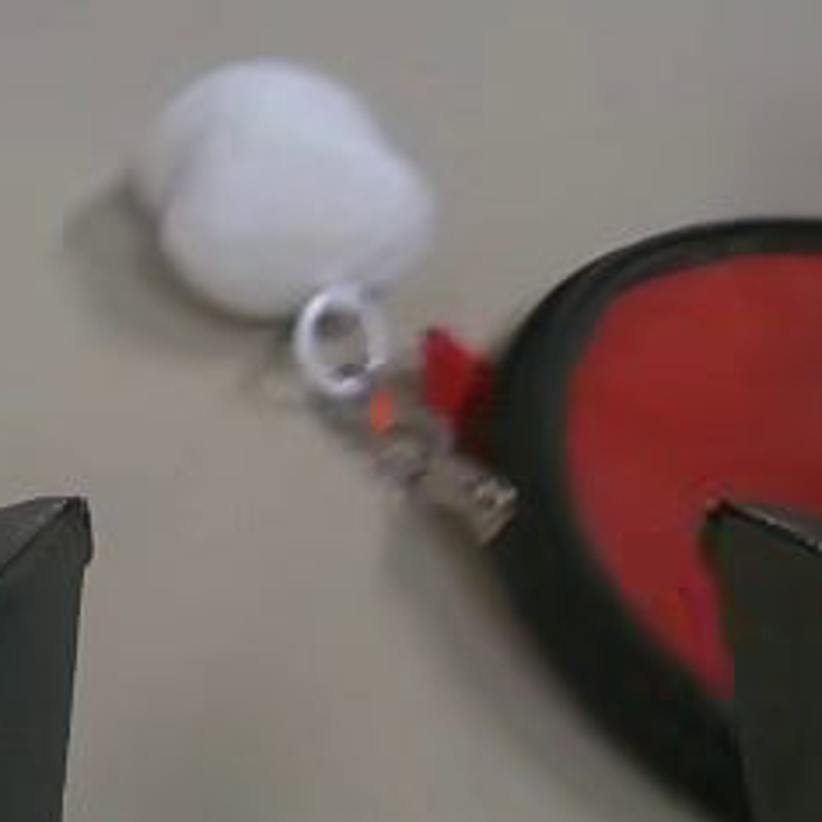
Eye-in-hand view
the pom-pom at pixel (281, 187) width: 2.1 in
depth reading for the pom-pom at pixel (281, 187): 10.7 in
